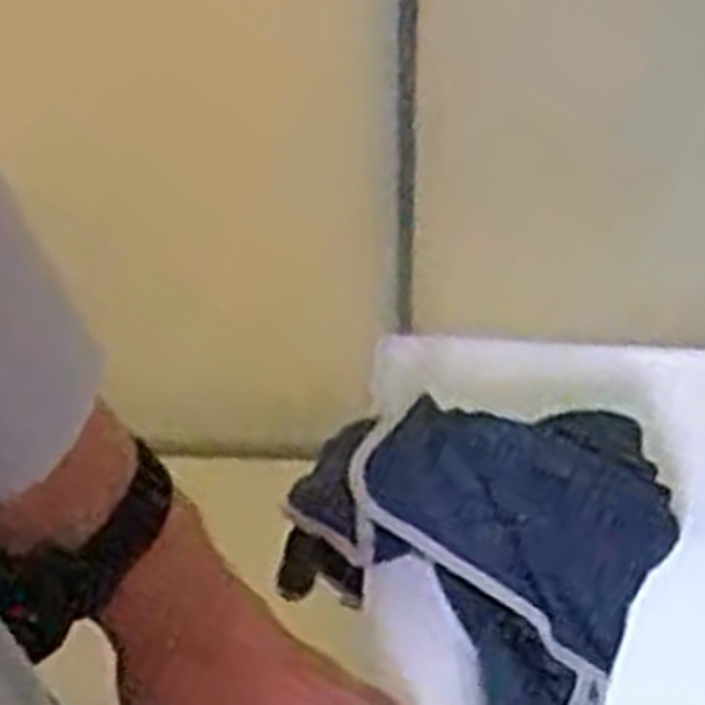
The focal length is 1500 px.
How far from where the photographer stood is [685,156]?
874 mm

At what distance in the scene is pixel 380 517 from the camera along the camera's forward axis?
763mm

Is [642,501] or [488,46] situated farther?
[488,46]

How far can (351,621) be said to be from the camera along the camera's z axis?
0.855 metres

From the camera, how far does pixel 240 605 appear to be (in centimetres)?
65.4

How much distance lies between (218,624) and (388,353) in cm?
27.2

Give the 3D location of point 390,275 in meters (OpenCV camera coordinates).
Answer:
(0.022, -0.042, 0.853)

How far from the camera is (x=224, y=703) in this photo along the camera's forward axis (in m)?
0.658

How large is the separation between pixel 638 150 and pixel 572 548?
26.4 centimetres

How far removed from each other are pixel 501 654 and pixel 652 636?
114 millimetres

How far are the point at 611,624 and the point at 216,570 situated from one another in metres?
0.222

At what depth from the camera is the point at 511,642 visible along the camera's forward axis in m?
0.764

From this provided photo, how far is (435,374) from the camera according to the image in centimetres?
87.9

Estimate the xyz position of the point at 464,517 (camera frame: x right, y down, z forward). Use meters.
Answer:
(0.056, 0.083, 0.756)

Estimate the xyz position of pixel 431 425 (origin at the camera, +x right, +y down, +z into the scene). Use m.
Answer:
(0.041, 0.038, 0.777)

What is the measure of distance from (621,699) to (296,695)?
0.832ft

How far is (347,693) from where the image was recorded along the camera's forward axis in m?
0.690

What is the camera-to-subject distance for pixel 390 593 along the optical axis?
78.7cm

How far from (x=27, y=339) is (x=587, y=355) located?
1.363 feet
